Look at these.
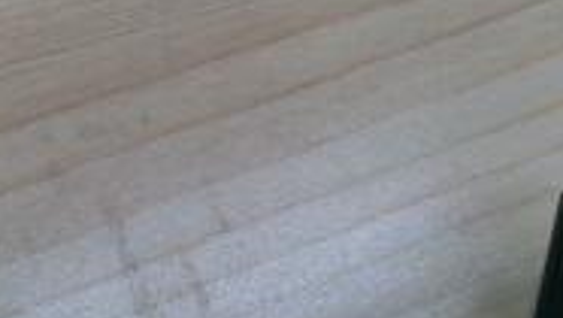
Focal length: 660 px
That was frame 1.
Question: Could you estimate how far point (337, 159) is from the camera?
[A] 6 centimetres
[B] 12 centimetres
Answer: [B]

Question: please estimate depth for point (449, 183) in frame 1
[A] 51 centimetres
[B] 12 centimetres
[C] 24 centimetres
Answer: [B]

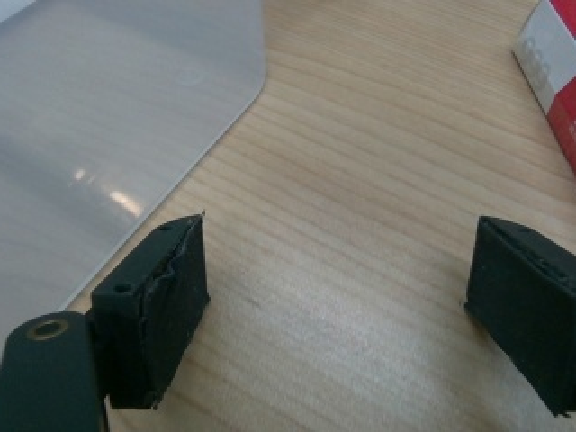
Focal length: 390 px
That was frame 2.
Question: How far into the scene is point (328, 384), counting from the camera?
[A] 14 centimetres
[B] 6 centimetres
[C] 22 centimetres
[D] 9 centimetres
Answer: [D]

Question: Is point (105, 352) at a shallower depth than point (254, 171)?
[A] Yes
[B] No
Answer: [A]

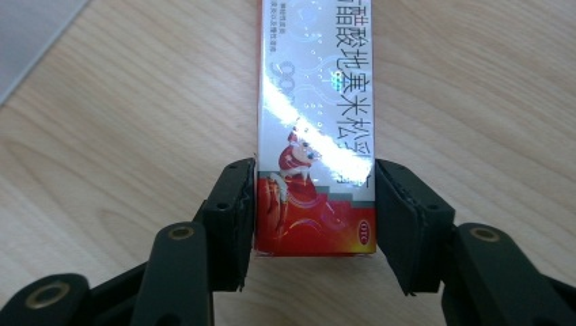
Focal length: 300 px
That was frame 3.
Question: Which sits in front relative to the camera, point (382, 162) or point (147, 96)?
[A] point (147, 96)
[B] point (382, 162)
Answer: [B]

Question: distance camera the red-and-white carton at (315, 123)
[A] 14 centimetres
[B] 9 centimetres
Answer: [B]

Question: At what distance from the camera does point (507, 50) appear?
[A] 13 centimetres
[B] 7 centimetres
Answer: [A]

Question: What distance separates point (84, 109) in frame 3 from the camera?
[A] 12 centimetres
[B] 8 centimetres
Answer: [A]

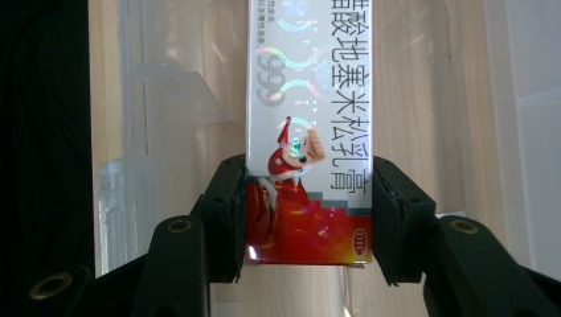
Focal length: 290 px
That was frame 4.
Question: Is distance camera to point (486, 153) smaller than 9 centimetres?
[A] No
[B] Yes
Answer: [A]

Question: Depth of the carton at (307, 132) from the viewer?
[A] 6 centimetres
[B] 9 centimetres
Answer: [B]

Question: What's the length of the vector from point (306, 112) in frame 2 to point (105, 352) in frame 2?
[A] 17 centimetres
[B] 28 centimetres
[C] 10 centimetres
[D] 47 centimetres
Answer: [C]

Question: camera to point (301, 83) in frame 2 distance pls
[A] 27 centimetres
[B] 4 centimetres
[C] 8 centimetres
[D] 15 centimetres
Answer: [D]

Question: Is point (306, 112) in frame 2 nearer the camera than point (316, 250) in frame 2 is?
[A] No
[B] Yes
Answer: [A]

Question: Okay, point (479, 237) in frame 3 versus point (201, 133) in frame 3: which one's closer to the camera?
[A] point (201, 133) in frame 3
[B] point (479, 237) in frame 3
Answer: [B]

